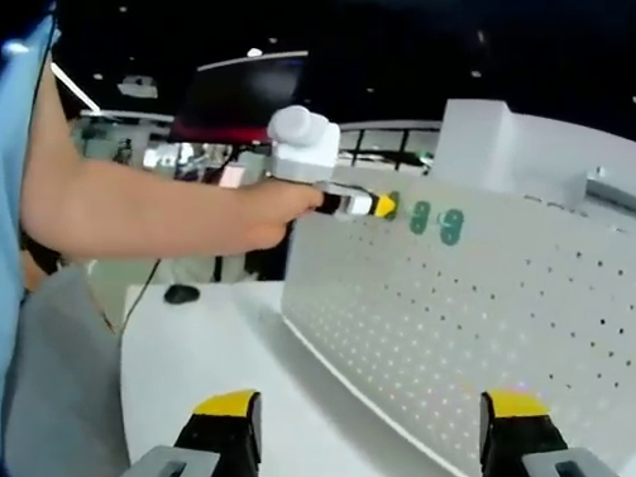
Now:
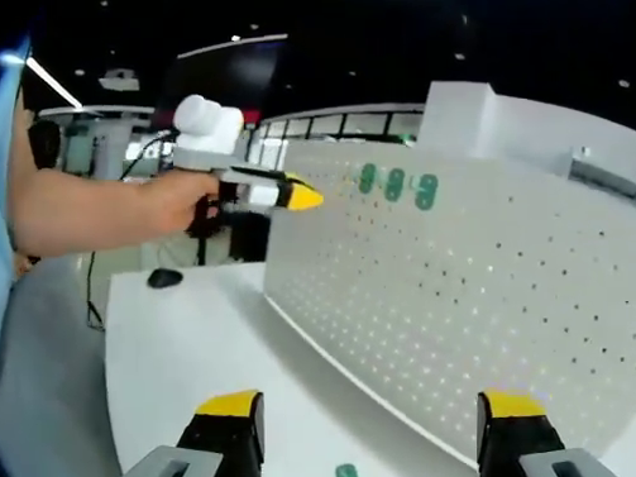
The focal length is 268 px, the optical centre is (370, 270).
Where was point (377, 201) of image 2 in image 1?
[400, 231]
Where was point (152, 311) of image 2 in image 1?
[168, 327]
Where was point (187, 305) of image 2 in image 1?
[204, 322]
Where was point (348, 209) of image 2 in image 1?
[370, 236]
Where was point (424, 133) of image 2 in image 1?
[440, 152]
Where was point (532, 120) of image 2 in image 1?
[548, 139]
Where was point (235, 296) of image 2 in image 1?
[253, 315]
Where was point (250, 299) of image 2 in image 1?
[268, 319]
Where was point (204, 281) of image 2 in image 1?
[221, 298]
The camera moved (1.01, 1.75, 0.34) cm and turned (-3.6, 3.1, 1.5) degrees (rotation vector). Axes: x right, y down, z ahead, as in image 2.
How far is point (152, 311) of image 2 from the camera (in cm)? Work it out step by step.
Same point in image 1: (168, 327)
Lens distortion: too large to triangulate
Depth ≈ 40.8 cm
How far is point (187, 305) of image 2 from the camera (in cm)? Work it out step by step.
Same point in image 1: (204, 322)
Lens distortion: too large to triangulate
Depth ≈ 47.6 cm
